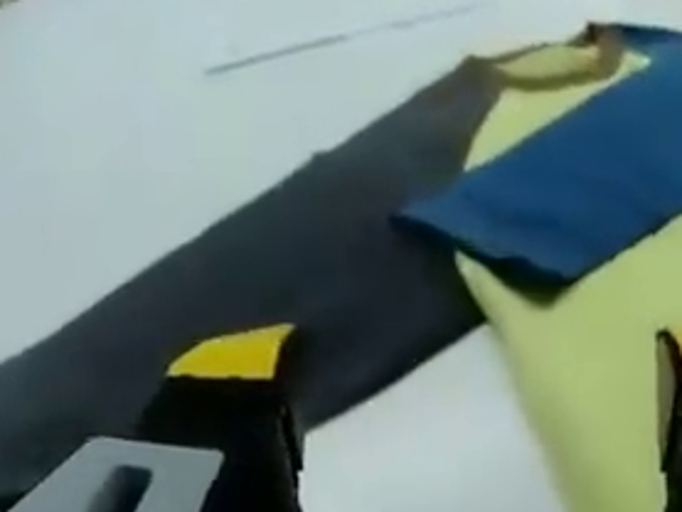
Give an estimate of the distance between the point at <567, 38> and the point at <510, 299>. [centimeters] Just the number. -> 28.0
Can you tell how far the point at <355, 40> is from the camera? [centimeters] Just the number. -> 42.4
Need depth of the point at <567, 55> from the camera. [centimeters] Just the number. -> 33.5
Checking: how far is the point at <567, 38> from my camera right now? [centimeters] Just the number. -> 37.5
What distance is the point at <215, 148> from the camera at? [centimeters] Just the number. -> 33.7
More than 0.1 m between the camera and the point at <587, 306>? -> yes
